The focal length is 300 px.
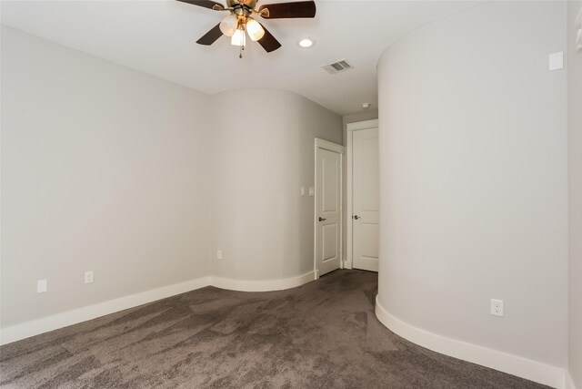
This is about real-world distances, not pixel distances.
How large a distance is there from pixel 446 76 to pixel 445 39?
31 cm

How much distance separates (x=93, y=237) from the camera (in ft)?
10.3

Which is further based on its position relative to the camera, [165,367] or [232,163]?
[232,163]

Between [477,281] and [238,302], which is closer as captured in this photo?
[477,281]

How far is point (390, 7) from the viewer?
237cm

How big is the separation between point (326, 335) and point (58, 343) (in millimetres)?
2287

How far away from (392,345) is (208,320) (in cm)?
176

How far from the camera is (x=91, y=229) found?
123 inches

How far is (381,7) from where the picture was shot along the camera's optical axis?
2.37 m

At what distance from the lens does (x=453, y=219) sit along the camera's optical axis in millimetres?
2402

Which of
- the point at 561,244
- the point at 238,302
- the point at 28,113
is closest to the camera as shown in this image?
the point at 561,244

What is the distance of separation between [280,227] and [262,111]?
5.25ft

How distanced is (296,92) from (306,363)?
3.37 m

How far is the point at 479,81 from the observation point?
7.50ft

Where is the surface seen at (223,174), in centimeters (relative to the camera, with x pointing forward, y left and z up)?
(431, 96, 28)

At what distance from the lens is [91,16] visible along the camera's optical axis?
2.52m

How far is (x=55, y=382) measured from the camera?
6.70 ft

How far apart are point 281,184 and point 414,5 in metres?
2.51

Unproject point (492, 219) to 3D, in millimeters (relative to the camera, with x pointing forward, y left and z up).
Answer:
(2225, -1472, -179)

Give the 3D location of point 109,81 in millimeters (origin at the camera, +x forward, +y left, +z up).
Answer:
(3293, 1963, 1220)

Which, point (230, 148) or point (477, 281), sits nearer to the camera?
point (477, 281)

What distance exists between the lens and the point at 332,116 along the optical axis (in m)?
5.18

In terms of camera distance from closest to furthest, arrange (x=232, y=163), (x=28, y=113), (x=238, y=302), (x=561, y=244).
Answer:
1. (x=561, y=244)
2. (x=28, y=113)
3. (x=238, y=302)
4. (x=232, y=163)
